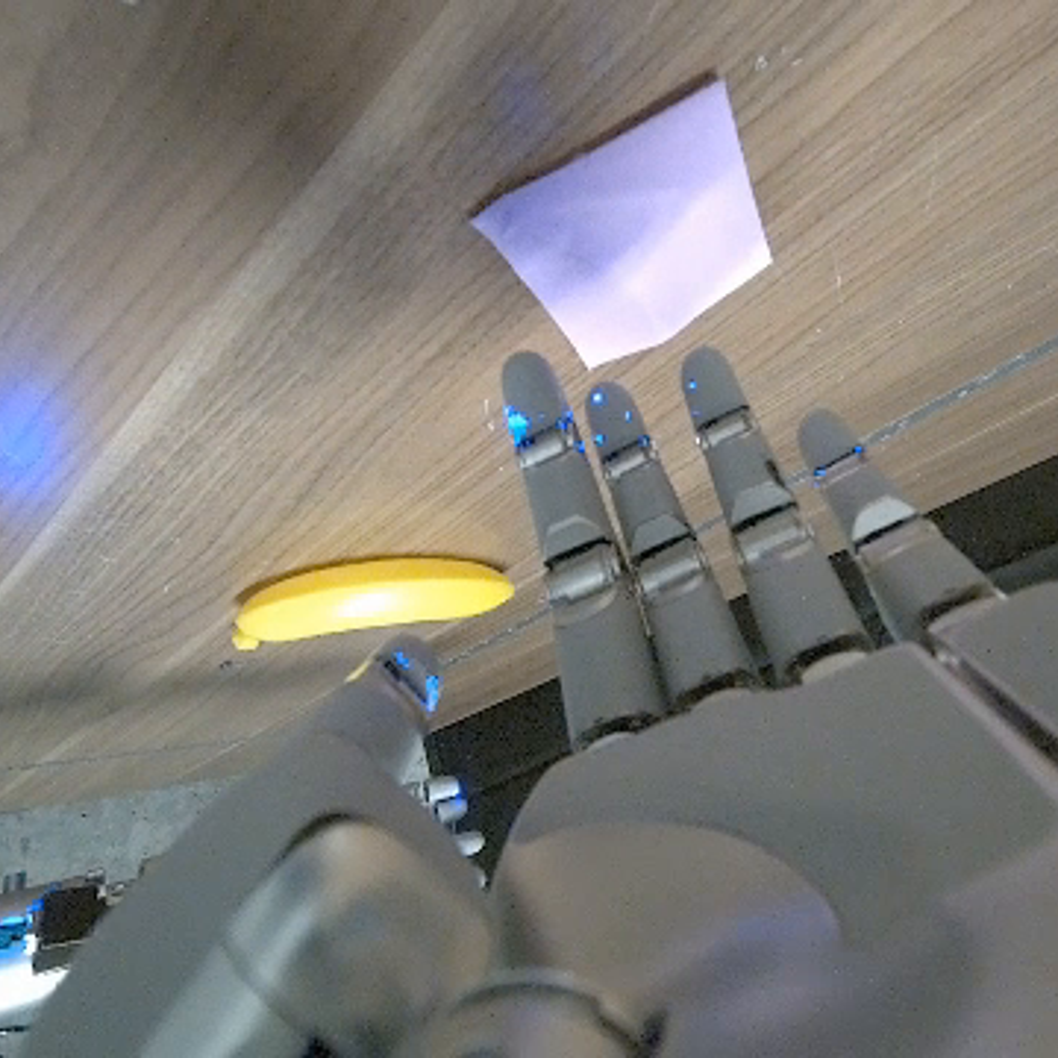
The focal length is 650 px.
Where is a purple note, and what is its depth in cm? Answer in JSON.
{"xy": [630, 227], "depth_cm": 20.3}
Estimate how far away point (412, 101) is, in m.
0.15
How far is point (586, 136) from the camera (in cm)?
17.4
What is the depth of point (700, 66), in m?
0.17
